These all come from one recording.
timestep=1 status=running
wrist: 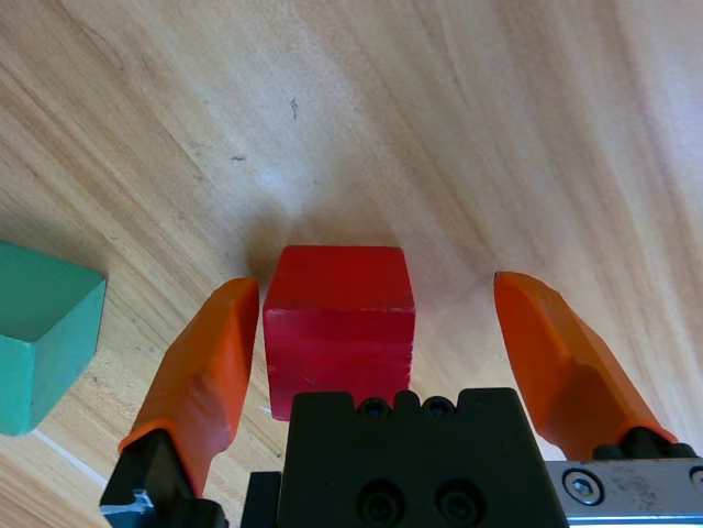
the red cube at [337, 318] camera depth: 10.9 centimetres
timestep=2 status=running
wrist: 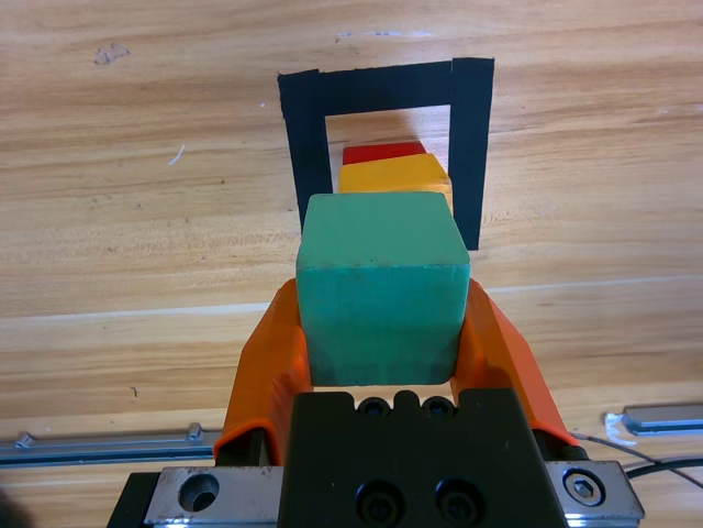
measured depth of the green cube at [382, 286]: 10.1 centimetres
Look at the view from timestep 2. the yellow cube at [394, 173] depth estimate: 16.6 centimetres
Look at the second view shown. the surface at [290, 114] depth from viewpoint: 21.4 centimetres
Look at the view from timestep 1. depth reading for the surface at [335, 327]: 11.0 centimetres
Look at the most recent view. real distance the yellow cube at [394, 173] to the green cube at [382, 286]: 7.7 centimetres
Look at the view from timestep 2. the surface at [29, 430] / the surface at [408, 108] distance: 36.4 centimetres
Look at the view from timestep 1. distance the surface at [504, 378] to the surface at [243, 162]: 12.8 centimetres
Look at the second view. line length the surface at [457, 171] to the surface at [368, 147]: 5.0 centimetres
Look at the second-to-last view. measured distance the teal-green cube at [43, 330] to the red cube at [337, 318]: 8.6 centimetres
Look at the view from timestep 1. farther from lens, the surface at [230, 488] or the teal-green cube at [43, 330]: The surface at [230, 488]
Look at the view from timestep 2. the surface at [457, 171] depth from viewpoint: 22.9 centimetres
